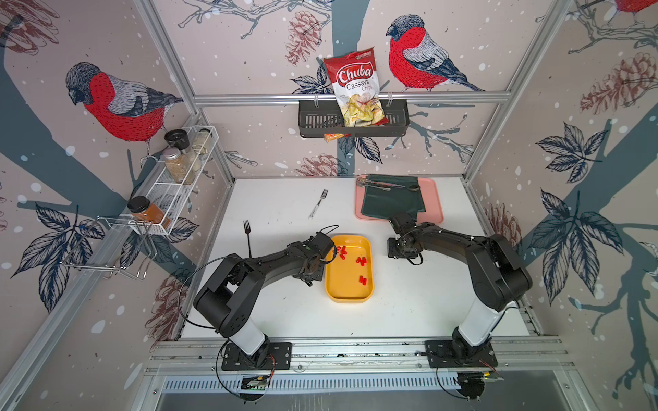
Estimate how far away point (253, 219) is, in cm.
106.8
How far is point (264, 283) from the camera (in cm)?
47.6
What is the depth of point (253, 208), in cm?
112.2
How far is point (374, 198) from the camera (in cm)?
115.2
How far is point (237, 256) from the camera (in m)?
0.500
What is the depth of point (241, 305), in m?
0.450
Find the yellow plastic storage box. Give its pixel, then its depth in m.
(350, 277), 0.897 m
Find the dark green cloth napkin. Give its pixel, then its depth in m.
(378, 202), 1.128 m
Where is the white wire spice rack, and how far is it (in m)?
(177, 177), 0.750 m
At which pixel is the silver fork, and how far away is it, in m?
(326, 192), 1.162 m
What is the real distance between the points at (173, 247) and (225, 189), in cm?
44.9
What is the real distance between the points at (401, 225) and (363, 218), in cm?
29.7
